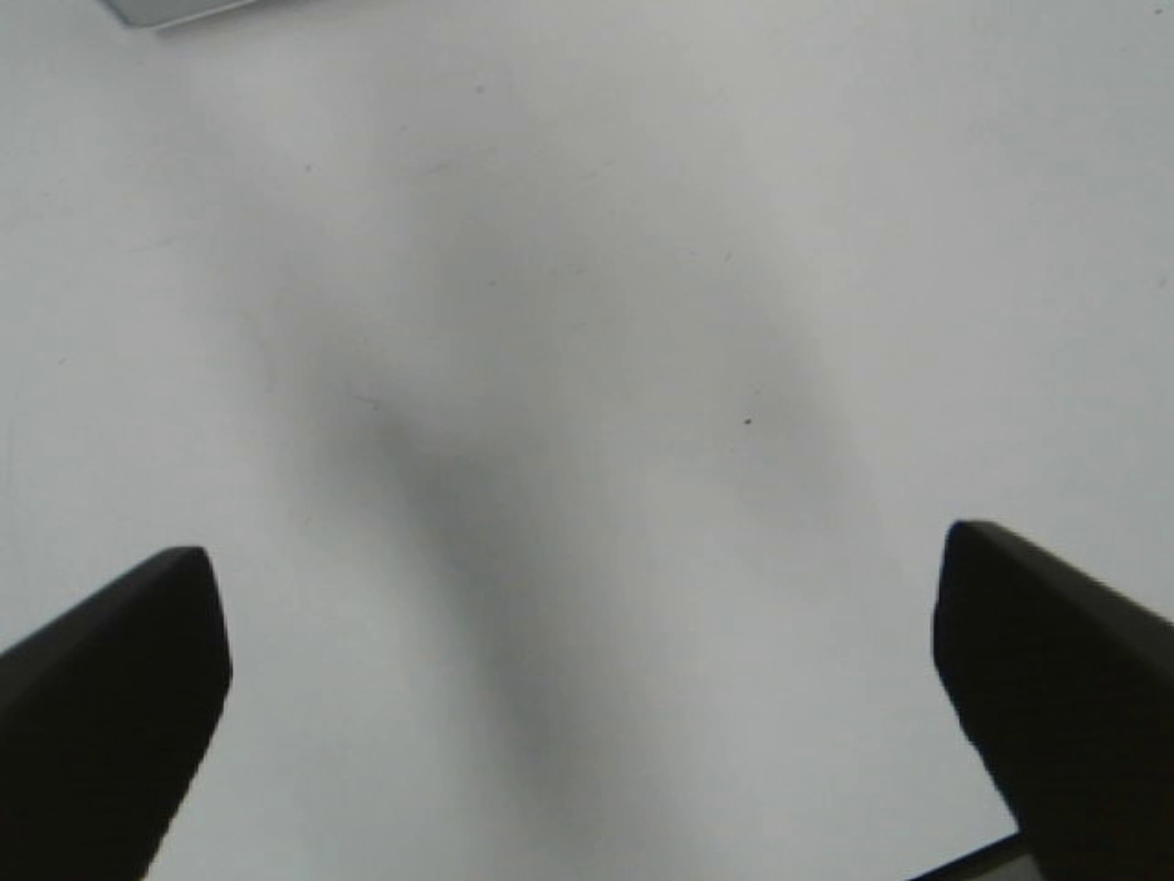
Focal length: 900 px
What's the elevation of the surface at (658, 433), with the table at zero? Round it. 0 inches
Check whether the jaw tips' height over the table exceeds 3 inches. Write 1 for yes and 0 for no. 1
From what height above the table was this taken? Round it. 11 inches
